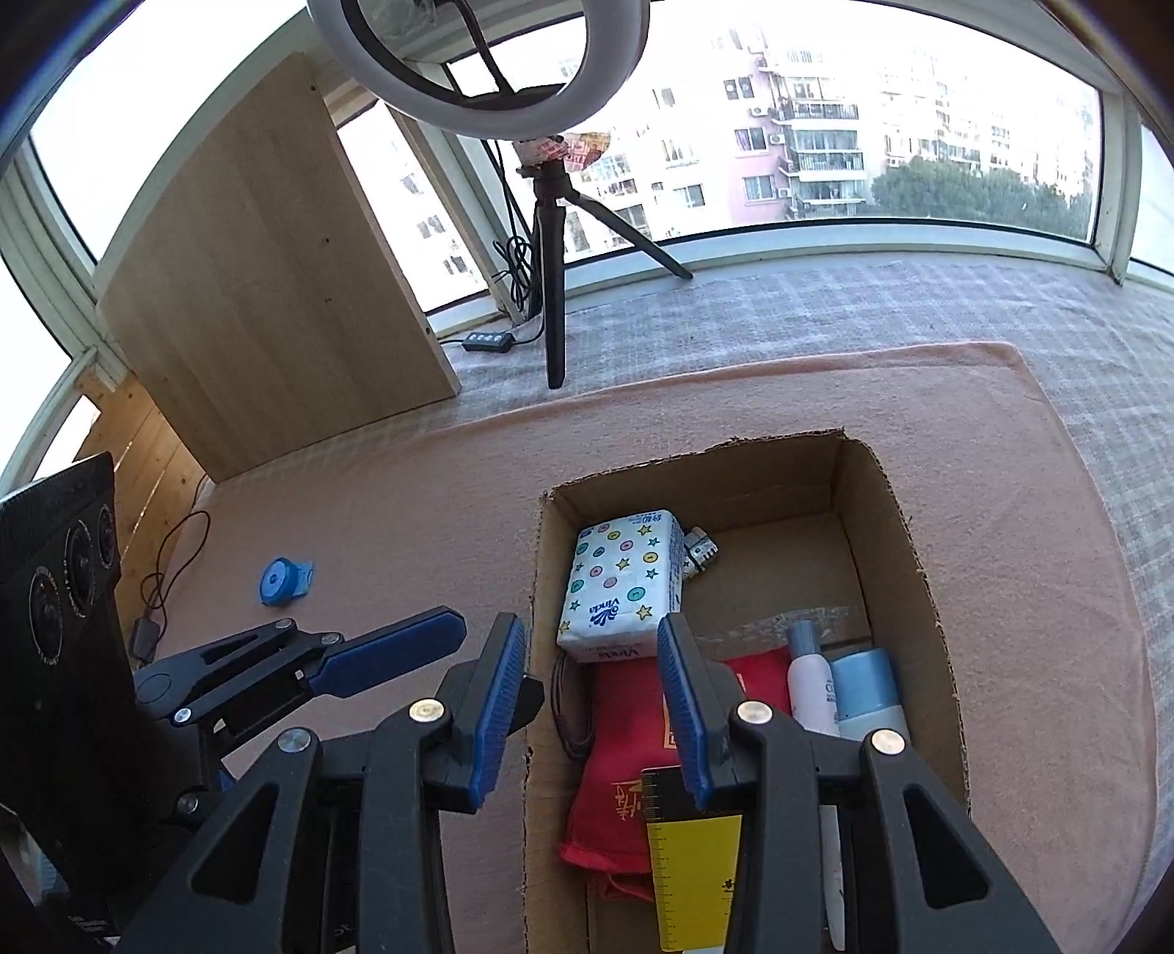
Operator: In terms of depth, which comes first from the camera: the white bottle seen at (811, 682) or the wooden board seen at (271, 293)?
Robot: Measured from the camera, the closer of the white bottle seen at (811, 682) and the wooden board seen at (271, 293) is the white bottle.
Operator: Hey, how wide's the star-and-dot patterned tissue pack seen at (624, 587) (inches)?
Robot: The breadth of the star-and-dot patterned tissue pack seen at (624, 587) is about 2.2 in.
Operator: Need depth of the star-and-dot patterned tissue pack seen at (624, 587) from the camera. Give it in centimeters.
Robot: The star-and-dot patterned tissue pack seen at (624, 587) appears at a camera distance of 20.5 cm.
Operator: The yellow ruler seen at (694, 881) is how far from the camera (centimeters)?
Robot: The distance between the lens and the yellow ruler seen at (694, 881) is 13.0 cm.
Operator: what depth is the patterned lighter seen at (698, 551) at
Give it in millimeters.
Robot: Along the camera's viewing axis, the patterned lighter seen at (698, 551) is 240 mm out.
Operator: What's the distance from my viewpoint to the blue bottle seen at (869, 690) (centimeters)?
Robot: The blue bottle seen at (869, 690) sits 15.7 cm from the camera.
